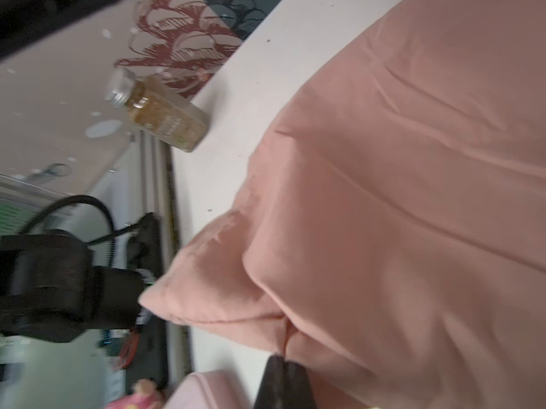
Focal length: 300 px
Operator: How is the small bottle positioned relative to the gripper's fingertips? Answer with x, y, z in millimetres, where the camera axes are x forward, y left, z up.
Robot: (266, 149, 148)
